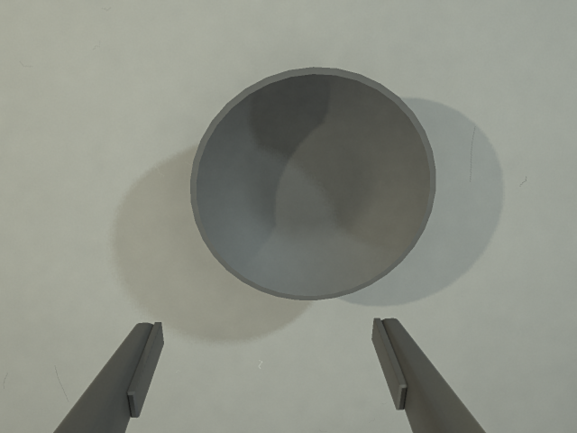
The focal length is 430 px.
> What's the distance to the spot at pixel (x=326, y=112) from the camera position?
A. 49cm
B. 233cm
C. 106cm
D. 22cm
D.
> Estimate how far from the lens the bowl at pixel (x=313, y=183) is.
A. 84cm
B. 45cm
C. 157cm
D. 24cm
D.
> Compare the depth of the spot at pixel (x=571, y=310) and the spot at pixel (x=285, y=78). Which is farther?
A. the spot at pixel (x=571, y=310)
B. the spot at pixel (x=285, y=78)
A.
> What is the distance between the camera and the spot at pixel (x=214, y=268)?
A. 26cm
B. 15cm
A.
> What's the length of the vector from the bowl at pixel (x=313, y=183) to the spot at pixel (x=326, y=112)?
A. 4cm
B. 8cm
A.
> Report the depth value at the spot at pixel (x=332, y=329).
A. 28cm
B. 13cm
A.
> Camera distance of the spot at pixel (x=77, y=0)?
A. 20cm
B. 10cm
A.
